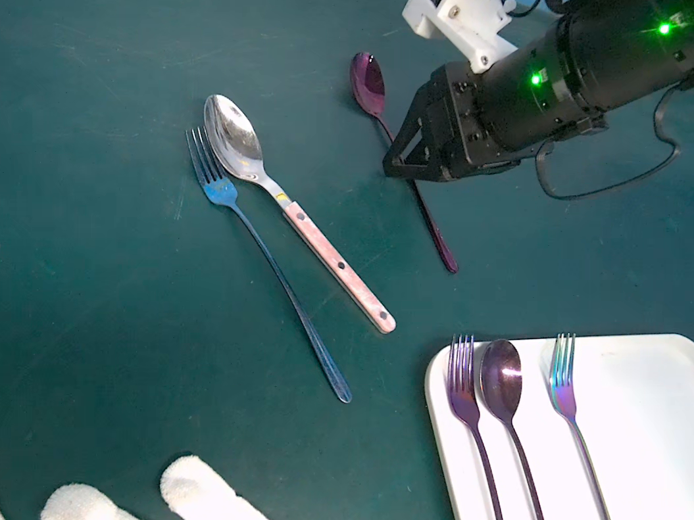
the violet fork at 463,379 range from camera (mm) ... 336
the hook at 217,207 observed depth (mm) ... Can't see any hook
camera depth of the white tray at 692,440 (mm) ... 427
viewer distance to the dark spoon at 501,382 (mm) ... 340
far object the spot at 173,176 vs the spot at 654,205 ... spot at 654,205
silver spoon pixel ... 233,139
